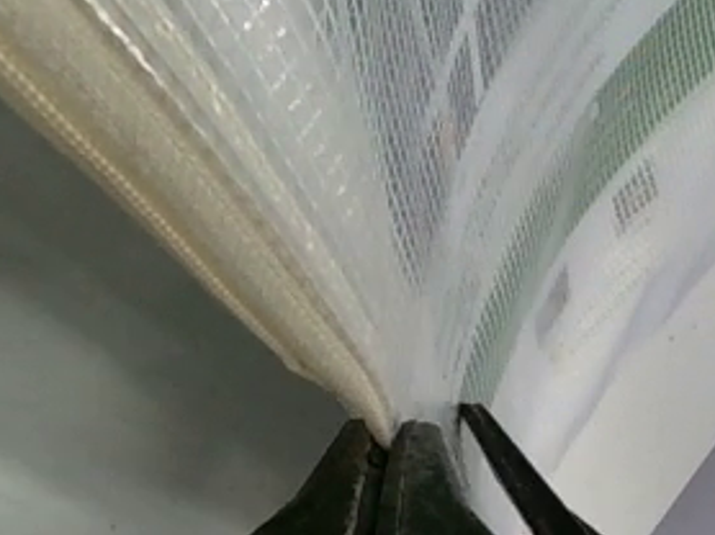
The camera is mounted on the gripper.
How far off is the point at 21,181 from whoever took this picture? 161 mm, roughly.
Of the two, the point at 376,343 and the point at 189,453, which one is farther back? The point at 189,453 is the farther one.
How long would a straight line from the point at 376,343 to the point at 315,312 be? approx 17 mm
